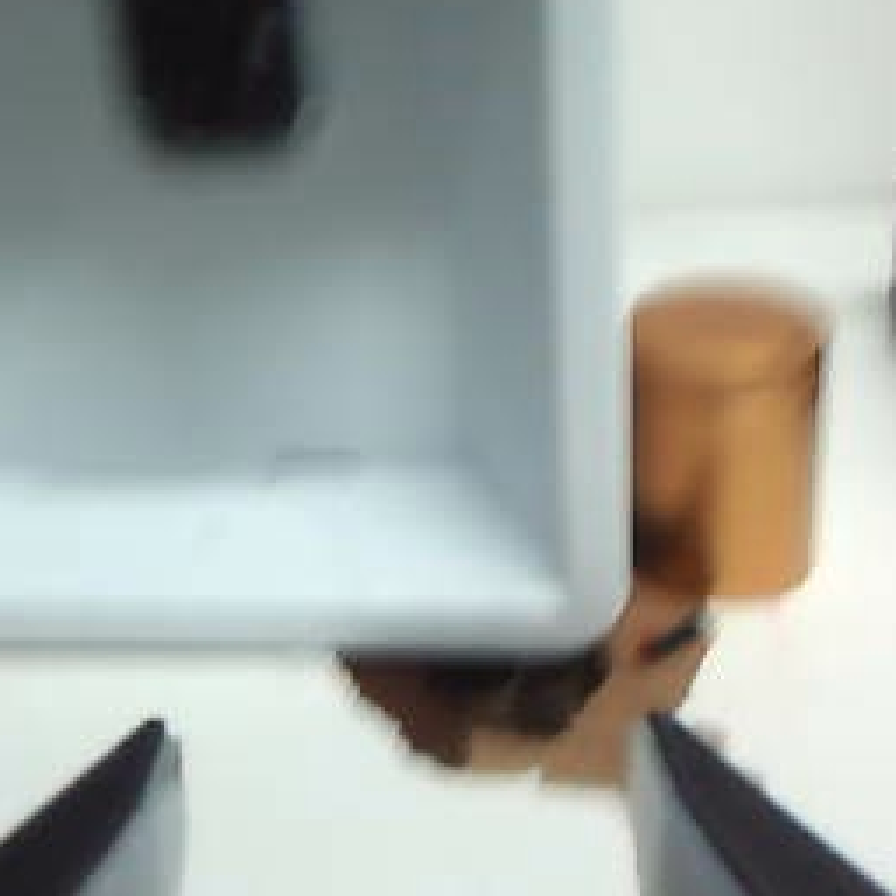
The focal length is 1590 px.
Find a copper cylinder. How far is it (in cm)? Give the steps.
Location: (729, 358)
Opposite edges: (728, 285), (728, 596)
Span in pixels = 596 − 285 = 311 px
Physical span ≈ 7.1 cm
Depth = focal length × physical span ÷ span in pixels = 1590 × 7.1 ÷ 311 = 36.3 cm
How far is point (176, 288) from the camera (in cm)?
36.0
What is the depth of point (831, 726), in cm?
33.0
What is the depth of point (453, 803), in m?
0.318
